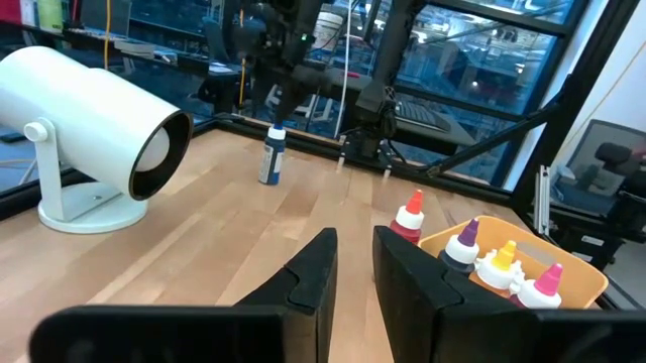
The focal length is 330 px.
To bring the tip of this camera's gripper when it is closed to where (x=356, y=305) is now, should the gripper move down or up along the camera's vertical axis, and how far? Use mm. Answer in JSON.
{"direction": "down", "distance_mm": 107}

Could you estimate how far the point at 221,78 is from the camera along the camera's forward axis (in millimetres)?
2165

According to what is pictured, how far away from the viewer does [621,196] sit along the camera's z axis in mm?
719

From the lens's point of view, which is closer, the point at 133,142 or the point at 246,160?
the point at 133,142

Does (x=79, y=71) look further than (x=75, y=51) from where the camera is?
No

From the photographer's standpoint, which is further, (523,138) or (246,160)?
(523,138)

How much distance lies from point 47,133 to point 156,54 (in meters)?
1.852

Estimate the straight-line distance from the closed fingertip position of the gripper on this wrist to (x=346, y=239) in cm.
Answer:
35.4

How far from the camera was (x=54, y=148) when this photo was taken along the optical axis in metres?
0.300

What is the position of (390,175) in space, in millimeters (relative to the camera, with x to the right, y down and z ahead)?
(150, -22, 762)

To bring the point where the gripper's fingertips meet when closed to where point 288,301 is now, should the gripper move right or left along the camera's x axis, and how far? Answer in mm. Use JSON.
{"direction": "left", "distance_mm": 17}

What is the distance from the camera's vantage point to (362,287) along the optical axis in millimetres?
373

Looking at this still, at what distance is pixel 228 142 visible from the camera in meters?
0.714

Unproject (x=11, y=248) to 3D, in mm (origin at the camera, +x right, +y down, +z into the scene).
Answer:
(-293, 59, 302)

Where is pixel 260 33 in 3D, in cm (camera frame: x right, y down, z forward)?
(-8.9, -20.7, 44.4)

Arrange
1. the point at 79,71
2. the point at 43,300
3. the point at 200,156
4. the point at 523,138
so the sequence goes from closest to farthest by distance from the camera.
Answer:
the point at 43,300 → the point at 79,71 → the point at 200,156 → the point at 523,138

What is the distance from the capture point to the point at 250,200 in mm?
499

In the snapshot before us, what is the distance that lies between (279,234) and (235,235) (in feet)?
0.186

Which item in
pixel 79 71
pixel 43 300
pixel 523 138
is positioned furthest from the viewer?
pixel 523 138

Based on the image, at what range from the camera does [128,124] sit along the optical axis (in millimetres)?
303

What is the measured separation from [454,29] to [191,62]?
1.841 meters

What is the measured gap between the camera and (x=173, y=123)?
0.359 meters

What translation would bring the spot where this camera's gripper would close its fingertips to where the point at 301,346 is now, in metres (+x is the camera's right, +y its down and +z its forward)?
(-0.013, 0.001, -0.069)

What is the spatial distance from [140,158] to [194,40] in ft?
9.365

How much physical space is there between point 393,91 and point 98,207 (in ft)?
1.879

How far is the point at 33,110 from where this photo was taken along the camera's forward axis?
294mm

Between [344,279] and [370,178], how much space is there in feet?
1.195
